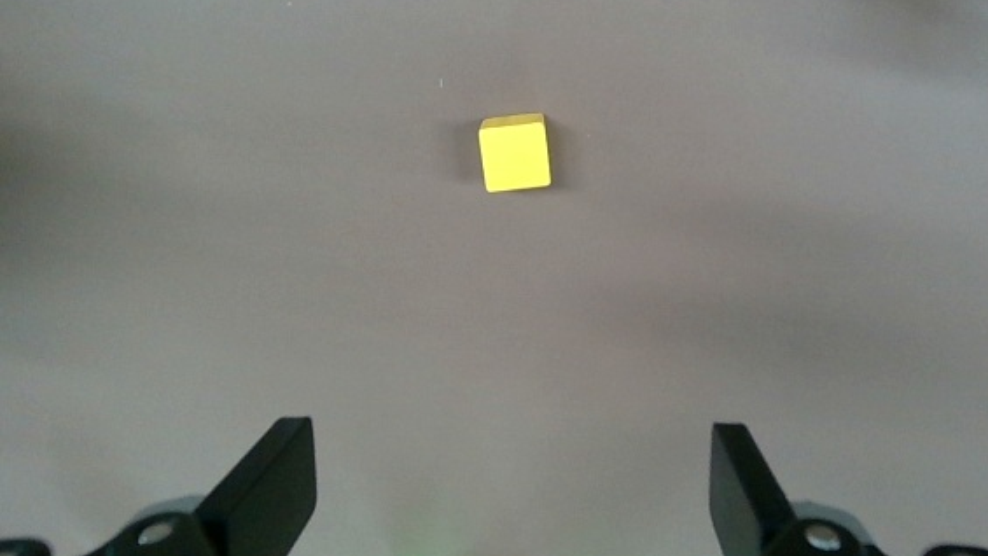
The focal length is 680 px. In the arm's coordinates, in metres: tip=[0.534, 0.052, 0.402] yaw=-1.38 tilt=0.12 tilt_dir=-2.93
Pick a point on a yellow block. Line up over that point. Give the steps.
Yellow block: at (514, 139)
Where the gripper would land: (542, 161)
Offset right in the picture ≈ -0.020 m
Offset up in the picture ≈ 0.016 m
Picture right, in the arm's axes = (cos(yaw), sin(yaw)) = (cos(-1.38), sin(-1.38)) = (0.190, -0.982)
Picture up, in the arm's axes = (-sin(yaw), cos(yaw)) = (0.982, 0.190)
Move = offset right · picture right + offset up · picture up = -0.020 · (0.190, -0.982) + 0.016 · (0.982, 0.190) = (0.012, 0.023) m
Goal = tip + move = (0.534, 0.052) + (0.012, 0.023) = (0.546, 0.075) m
Distance to move = √(0.012² + 0.023²) = 0.026 m
Already lined up (within 0.02 m)? 0.026 ≥ 0.02, so no
